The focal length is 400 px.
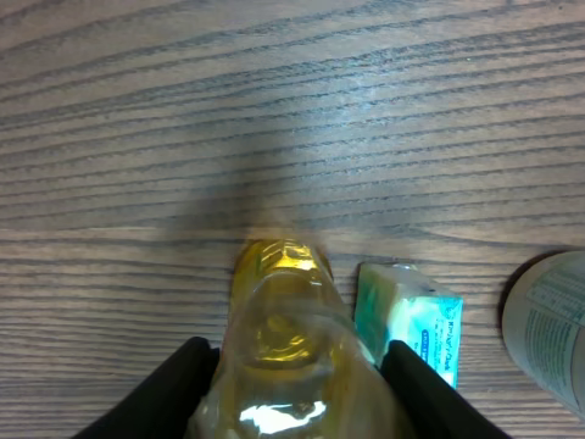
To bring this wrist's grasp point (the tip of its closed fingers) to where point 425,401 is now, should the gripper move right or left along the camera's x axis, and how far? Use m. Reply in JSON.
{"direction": "right", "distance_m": 0.023}

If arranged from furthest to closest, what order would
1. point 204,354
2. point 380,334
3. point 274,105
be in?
point 274,105, point 380,334, point 204,354

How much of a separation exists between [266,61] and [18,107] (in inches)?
4.34

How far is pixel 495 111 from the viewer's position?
0.586ft

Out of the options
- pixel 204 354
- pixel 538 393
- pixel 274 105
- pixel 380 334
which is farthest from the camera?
pixel 538 393

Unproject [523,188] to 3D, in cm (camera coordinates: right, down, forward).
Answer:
(10.8, -1.5, 18.4)

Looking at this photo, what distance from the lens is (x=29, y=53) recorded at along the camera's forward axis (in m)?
0.169

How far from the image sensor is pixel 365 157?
180mm

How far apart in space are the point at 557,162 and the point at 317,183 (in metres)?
0.113

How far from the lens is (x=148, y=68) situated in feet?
0.564

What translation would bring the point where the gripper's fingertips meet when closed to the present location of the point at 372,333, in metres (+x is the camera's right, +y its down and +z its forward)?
(0.032, 0.011, 0.060)

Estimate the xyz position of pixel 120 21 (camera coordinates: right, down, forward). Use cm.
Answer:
(-7.4, -8.5, 16.9)

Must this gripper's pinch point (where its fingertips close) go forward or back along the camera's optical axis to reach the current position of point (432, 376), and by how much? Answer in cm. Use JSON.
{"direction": "back", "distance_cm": 2.1}

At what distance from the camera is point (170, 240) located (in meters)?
0.182

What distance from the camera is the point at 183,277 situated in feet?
0.605

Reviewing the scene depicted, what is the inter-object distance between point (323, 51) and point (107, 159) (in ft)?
0.350

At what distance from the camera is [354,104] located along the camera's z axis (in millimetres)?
176

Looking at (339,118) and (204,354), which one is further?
(339,118)

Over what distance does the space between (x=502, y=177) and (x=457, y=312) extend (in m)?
0.081

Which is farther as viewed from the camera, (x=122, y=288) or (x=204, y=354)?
(x=122, y=288)

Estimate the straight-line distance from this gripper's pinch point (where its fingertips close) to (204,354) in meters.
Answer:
0.020

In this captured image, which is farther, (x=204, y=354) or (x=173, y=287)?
(x=173, y=287)

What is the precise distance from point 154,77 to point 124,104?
0.057 ft

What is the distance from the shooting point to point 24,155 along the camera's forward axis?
17.5 centimetres

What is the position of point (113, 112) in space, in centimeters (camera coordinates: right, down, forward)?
(-7.9, -4.7, 17.4)

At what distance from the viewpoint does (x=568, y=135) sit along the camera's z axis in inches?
7.13
